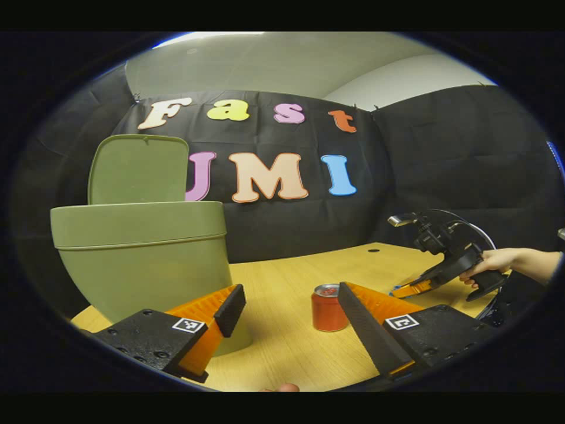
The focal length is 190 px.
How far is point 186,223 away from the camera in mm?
163

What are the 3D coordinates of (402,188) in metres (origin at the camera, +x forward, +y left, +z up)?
(0.862, -0.660, 0.152)

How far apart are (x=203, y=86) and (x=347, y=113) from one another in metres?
2.150

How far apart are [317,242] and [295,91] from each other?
8.871ft

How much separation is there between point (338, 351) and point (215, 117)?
1.189m

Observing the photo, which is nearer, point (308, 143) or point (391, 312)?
point (391, 312)

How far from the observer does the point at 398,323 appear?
2.44 inches

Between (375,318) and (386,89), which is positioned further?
(386,89)

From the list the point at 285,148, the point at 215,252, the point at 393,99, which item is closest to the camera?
the point at 215,252

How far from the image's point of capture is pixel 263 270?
26.72 inches

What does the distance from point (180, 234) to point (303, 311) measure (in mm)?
321

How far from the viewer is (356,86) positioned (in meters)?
1.734

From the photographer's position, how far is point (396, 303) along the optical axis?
8.9cm

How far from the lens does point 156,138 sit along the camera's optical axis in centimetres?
27.5

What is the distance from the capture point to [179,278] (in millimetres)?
157

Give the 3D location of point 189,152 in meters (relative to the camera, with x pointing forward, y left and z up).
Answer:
(0.758, 0.439, 0.319)

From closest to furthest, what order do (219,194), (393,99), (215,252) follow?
1. (215,252)
2. (219,194)
3. (393,99)

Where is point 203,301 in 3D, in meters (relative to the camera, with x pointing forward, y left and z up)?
(0.107, 0.056, -0.070)

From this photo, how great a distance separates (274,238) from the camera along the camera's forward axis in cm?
82.8

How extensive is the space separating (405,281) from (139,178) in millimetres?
683

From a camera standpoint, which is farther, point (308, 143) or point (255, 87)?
point (255, 87)

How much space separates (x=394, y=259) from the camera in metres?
0.618

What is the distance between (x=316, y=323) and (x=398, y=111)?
129.0 centimetres
